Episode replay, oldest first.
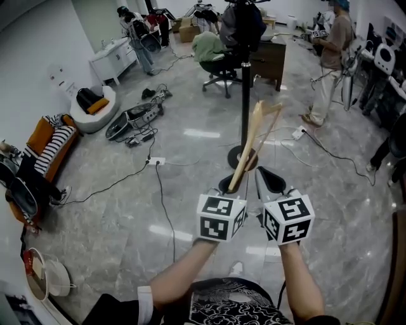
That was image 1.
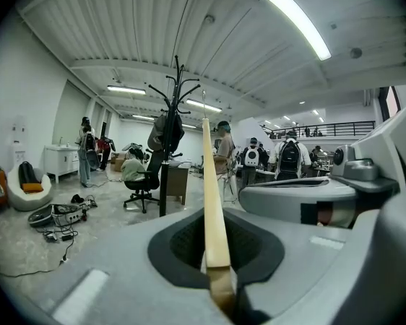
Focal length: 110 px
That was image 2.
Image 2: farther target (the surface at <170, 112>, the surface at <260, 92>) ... surface at <260, 92>
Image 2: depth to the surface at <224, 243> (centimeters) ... 6.8
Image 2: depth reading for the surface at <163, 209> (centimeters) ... 79.2
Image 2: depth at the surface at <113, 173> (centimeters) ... 340.4
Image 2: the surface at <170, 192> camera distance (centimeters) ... 206.4
